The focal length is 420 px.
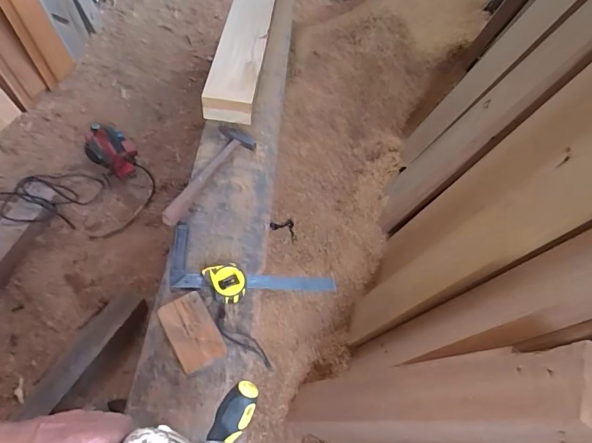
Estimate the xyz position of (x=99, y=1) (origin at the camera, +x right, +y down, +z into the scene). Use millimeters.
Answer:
(-1018, -1137, 2191)

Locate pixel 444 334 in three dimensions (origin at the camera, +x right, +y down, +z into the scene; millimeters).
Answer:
(291, 223, 832)

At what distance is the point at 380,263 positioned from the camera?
117.0 centimetres

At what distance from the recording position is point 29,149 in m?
1.621

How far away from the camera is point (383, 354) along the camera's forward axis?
99.5 cm

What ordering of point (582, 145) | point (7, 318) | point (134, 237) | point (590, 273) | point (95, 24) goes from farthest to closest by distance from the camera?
1. point (95, 24)
2. point (134, 237)
3. point (7, 318)
4. point (582, 145)
5. point (590, 273)

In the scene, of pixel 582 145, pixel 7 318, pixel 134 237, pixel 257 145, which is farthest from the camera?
pixel 134 237

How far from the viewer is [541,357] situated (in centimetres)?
51.5

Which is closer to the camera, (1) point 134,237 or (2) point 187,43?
(1) point 134,237

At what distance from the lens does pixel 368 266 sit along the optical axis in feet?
3.843

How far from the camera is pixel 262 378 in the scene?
106.3 centimetres

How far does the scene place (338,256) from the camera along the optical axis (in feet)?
3.888

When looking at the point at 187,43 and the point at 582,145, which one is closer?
the point at 582,145

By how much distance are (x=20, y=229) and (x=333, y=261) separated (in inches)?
40.16

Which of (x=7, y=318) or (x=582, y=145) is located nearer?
(x=582, y=145)

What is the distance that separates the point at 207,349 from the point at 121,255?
921 millimetres

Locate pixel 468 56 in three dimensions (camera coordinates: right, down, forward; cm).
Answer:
(53.8, -51.6, 132.4)

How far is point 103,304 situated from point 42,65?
1.068 metres

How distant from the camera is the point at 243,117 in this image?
1.006m

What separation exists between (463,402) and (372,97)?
106.8 cm

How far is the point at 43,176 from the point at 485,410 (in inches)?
60.87

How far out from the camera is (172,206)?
82.4 centimetres

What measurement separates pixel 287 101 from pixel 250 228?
595mm
